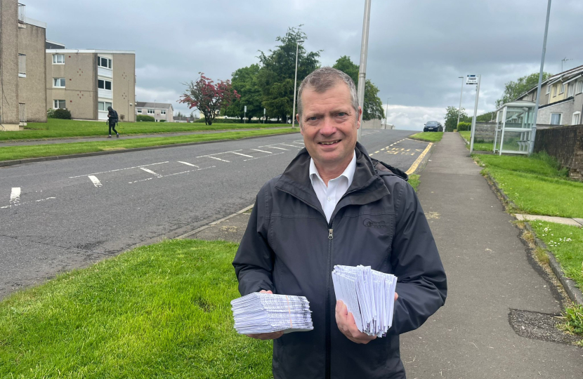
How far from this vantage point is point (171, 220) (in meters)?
7.63

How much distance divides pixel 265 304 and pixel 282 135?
102 ft

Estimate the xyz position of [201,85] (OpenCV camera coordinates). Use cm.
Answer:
(-934, -1080, 4425)

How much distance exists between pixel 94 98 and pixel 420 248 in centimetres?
5185

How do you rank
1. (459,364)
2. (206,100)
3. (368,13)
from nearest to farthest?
1. (459,364)
2. (368,13)
3. (206,100)

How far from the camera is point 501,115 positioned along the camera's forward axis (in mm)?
21562

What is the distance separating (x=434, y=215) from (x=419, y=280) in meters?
6.93

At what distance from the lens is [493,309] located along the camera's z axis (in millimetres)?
4430

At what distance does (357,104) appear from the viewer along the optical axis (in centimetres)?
202

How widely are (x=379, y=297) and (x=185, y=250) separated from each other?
4.40 metres

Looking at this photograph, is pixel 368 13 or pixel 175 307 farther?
pixel 368 13

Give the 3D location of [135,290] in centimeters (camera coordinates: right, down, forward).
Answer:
(-151, 98, 412)

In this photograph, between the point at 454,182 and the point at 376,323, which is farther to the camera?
the point at 454,182

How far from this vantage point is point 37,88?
1270 inches

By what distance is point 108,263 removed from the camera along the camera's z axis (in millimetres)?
5008

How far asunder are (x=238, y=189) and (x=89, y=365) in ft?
26.5

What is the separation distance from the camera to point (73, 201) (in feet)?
28.3

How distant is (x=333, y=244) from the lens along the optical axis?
1.82 m

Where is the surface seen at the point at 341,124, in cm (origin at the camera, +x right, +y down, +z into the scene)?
(23, -30, 198)

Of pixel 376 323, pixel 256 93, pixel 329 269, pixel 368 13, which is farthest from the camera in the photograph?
pixel 256 93

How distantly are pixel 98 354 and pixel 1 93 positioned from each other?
26.6 m

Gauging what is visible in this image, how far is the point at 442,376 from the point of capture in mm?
3258
